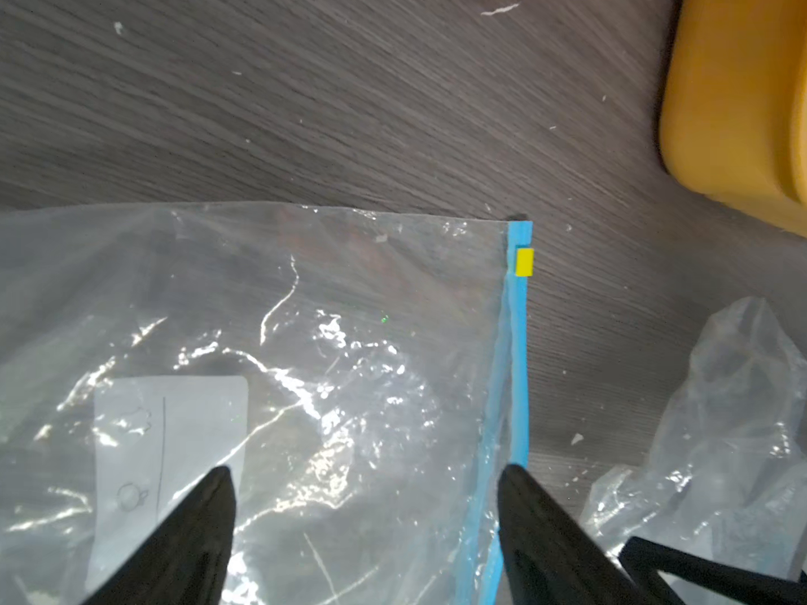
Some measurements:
Input: After a horizontal flip of this frame, like a selfie preview, where would the white label at (170, 424) appear: left or right?
Output: right
Input: Would pushing the white label at (170, 424) toward the gripper mean moving it rightward in the camera's view?
Output: yes
